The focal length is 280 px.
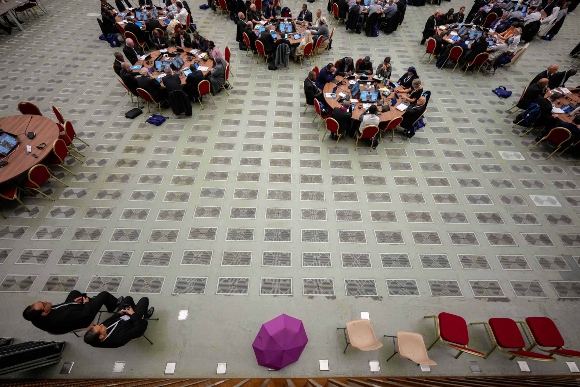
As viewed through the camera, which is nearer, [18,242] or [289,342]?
[289,342]

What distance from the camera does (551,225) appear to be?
20.8ft

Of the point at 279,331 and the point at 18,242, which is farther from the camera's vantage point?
the point at 18,242

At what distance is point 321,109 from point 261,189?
9.68ft

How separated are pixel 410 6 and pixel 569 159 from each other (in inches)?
494

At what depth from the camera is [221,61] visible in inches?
342

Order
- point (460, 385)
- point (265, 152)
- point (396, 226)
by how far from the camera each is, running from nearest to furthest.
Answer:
point (460, 385) < point (396, 226) < point (265, 152)

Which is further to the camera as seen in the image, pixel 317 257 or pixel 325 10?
pixel 325 10

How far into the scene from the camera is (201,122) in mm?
8374

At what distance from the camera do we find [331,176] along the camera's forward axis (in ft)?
23.5

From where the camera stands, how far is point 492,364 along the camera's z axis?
4604 millimetres

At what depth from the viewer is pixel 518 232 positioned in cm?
622

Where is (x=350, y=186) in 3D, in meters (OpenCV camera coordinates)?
(1.54, -0.19, 6.97)

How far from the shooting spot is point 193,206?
20.9 ft

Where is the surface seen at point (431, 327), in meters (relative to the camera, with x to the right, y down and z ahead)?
(2.50, 2.36, 4.90)

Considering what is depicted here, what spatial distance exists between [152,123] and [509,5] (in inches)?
662

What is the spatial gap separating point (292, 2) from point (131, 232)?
15369 millimetres

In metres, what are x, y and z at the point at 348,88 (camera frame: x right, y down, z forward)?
(1.77, -3.20, 8.36)

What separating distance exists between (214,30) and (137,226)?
34.7 ft

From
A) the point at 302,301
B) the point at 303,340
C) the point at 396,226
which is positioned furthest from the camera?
the point at 396,226

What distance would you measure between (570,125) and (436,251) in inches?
213

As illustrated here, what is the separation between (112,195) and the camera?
6490 millimetres

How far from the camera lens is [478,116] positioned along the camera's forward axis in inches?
351
